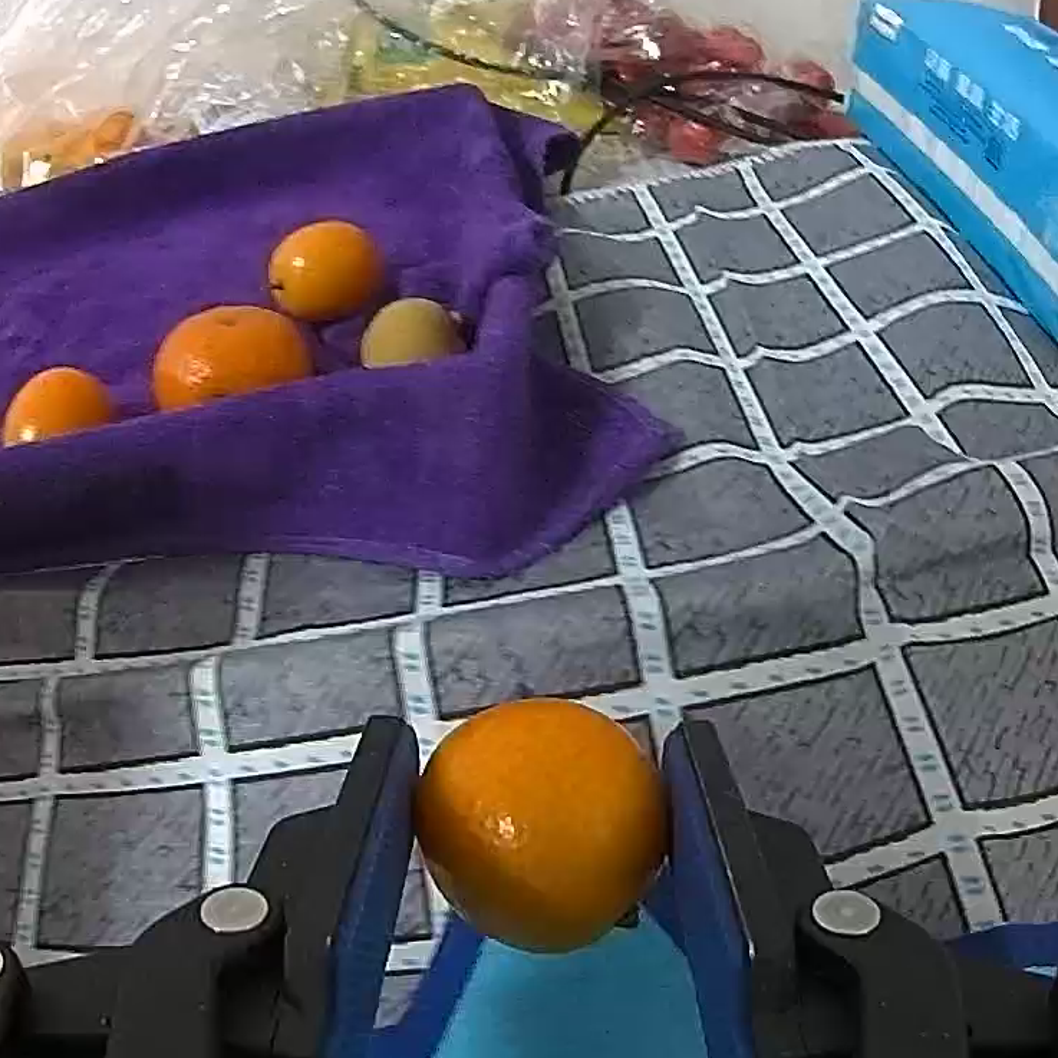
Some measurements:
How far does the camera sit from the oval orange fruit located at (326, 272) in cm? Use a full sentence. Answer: Relative to the camera, the oval orange fruit located at (326, 272) sits at a depth of 25.1 cm.
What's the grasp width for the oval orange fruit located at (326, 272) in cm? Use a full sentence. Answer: In reality, the oval orange fruit located at (326, 272) is 3.5 cm wide.
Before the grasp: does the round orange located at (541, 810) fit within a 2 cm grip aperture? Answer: no
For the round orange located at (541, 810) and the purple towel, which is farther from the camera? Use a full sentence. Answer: Of the two, the round orange located at (541, 810) and the purple towel, the farther is the purple towel.
